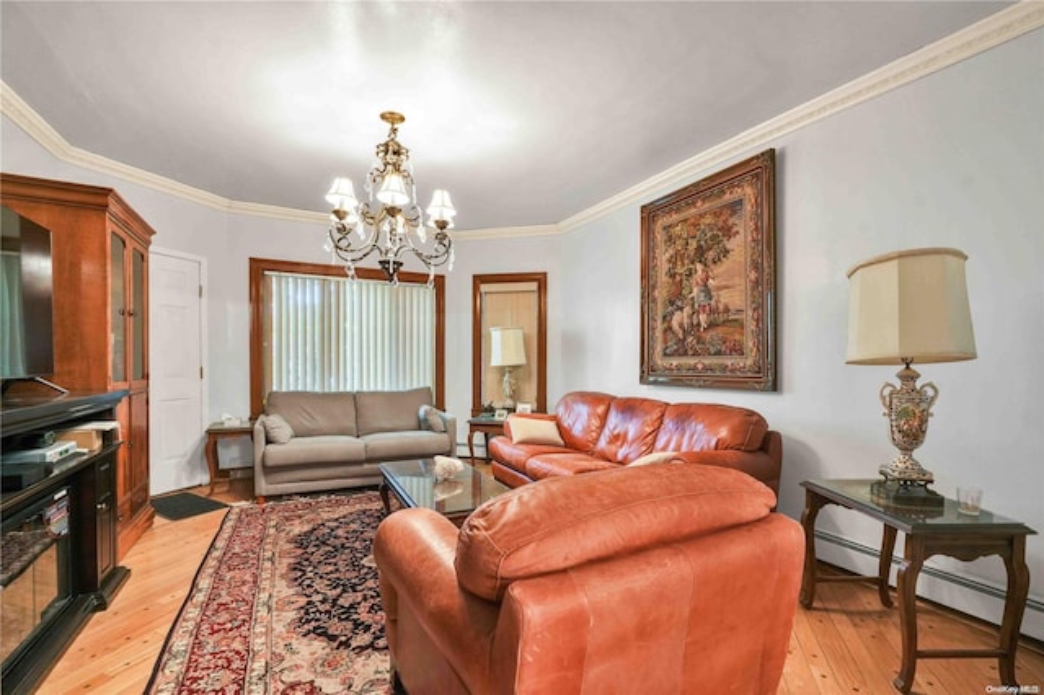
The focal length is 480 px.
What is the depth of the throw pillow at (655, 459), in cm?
194.6
